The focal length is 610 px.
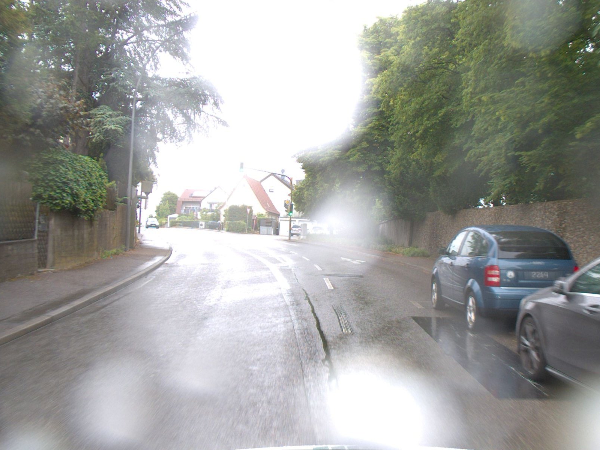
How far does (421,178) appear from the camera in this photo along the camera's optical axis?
1290 inches

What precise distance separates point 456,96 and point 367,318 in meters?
15.8

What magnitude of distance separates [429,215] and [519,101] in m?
20.2

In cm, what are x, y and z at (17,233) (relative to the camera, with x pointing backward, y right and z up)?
(-1381, -629, -17)

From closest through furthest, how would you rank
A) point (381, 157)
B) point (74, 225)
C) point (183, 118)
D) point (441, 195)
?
point (74, 225) → point (441, 195) → point (183, 118) → point (381, 157)

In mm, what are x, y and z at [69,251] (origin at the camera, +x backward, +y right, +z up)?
(-17115, -6379, -686)

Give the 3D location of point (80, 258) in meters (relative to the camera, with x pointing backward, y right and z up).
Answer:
(-18.19, -6.46, -0.93)

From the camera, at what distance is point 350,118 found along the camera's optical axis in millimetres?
36284

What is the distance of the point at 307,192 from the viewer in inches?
2382

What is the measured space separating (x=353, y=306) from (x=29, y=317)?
213 inches

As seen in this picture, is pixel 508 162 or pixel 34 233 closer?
pixel 34 233

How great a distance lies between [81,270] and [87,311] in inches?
257

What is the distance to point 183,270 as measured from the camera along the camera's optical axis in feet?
62.2

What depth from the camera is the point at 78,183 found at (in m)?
17.0

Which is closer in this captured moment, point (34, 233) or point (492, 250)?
point (492, 250)

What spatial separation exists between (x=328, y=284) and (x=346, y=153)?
71.7ft

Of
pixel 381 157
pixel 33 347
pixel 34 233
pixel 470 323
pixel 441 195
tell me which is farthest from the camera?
pixel 381 157

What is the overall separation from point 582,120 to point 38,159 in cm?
1319

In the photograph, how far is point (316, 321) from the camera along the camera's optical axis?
9550 mm

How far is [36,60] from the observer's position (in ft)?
36.4

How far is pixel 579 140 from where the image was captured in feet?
37.3

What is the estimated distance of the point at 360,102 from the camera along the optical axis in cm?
3664

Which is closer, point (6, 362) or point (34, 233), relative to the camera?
point (6, 362)
